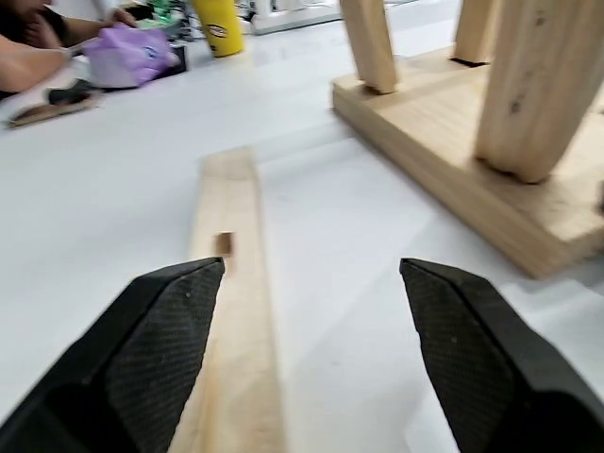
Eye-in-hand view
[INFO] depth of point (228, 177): 20 centimetres
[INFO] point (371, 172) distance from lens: 19 centimetres
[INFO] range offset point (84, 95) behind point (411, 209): 23 centimetres
